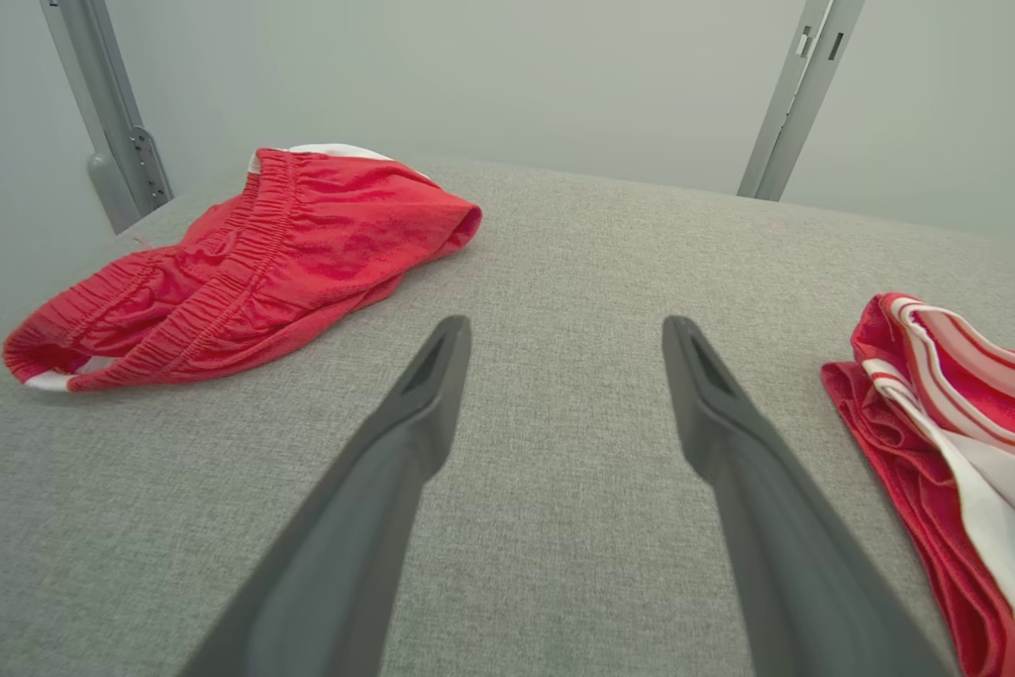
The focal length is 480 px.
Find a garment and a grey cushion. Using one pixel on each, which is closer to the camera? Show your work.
Garment: at (300, 252), depth ≈ 24.5 cm
Grey cushion: at (102, 502), depth ≈ 17.5 cm
Depths: 17.5 < 24.5
Answer: grey cushion
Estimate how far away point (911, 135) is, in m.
0.720
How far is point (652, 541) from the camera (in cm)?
18.6
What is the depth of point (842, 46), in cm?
65.4
